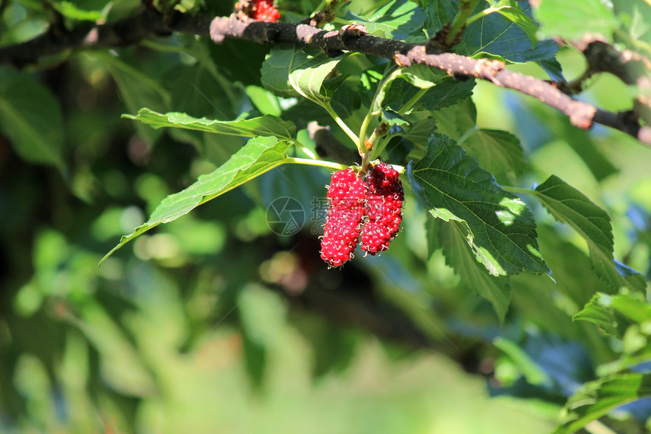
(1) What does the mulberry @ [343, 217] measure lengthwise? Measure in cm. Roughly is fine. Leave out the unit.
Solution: 3
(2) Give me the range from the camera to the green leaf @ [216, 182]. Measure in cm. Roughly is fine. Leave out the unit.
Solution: 24
